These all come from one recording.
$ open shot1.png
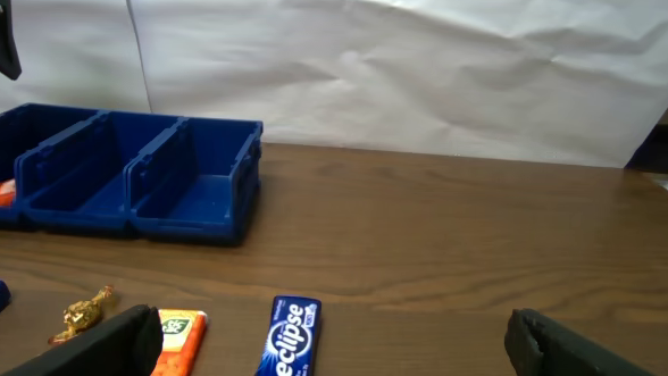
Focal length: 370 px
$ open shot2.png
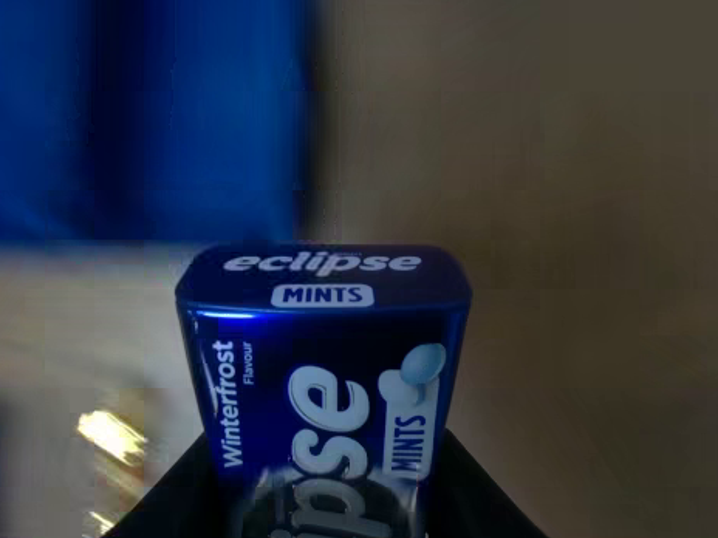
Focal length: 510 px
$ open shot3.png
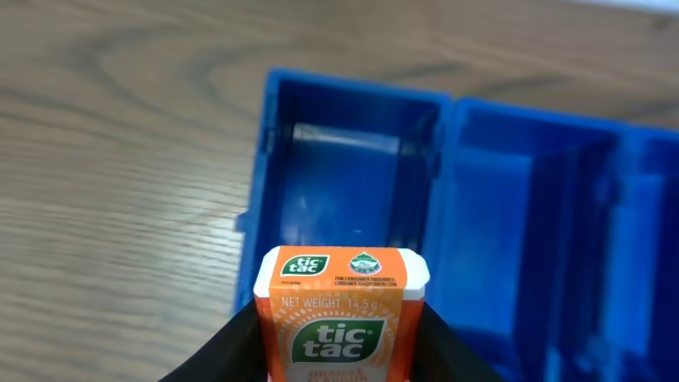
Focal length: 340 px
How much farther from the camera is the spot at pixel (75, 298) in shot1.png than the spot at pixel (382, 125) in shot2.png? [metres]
0.041
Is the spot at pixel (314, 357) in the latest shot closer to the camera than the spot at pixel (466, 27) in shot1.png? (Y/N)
Y.
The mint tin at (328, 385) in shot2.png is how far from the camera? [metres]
0.063
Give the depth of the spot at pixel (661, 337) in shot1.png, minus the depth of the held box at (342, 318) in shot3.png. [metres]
0.237
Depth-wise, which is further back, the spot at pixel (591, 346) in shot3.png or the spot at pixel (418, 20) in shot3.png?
spot at pixel (418, 20) in shot3.png
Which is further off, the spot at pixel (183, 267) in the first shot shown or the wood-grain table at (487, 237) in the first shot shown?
wood-grain table at (487, 237) in the first shot shown
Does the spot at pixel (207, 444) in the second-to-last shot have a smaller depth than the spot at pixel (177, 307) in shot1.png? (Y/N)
Y.
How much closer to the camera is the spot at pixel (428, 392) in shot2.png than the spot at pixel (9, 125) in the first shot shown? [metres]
0.361
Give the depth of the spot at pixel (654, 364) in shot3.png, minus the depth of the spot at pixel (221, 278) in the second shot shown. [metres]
0.172
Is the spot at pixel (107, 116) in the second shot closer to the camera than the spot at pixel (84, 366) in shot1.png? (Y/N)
N.
